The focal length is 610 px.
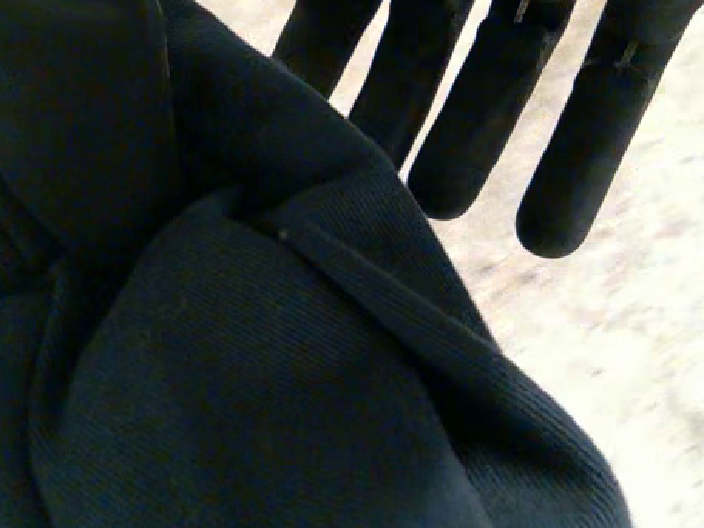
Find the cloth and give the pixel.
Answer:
[263,459]

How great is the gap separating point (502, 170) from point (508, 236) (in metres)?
0.067

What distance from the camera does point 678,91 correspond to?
0.547 metres

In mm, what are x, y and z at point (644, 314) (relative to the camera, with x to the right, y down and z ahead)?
(263, 45, 541)

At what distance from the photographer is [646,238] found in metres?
0.546

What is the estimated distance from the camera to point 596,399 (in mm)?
548

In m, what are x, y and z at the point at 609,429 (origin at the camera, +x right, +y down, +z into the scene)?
(0.229, 0.147, 0.542)

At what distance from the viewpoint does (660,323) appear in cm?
53.6

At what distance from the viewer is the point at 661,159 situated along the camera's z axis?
1.795 ft

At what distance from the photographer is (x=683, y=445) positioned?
521 millimetres

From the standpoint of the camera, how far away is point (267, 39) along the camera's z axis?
0.723 meters

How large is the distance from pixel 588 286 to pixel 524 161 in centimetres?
13.5

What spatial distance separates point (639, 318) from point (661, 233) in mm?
79

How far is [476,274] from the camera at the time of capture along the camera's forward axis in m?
0.595
